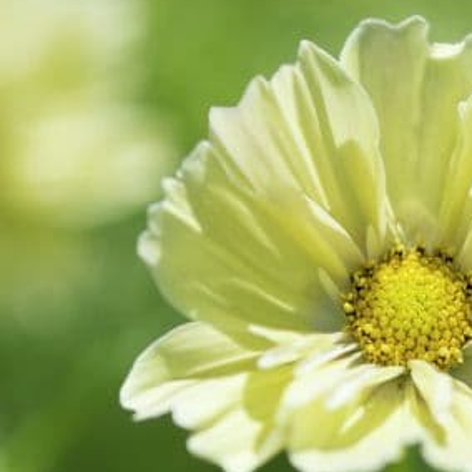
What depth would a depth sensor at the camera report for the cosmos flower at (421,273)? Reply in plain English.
The picture puts the cosmos flower at (421,273) at a depth of 25.1cm.
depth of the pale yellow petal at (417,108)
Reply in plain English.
Along the camera's viewing axis, the pale yellow petal at (417,108) is 24.2cm out.
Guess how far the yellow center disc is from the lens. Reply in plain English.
Along the camera's viewing axis, the yellow center disc is 24.8cm out.
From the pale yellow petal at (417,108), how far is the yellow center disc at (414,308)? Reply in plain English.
The pale yellow petal at (417,108) and the yellow center disc at (414,308) are 2.3cm apart.
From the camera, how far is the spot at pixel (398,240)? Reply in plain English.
Measured from the camera, the spot at pixel (398,240) is 25.1cm away.
